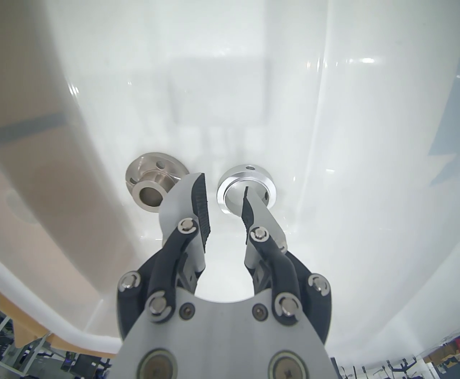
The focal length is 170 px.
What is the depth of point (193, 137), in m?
0.13
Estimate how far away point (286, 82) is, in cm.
11.0
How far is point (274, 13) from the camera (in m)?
0.09
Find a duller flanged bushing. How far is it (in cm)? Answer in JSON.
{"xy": [152, 181], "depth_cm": 12.7}
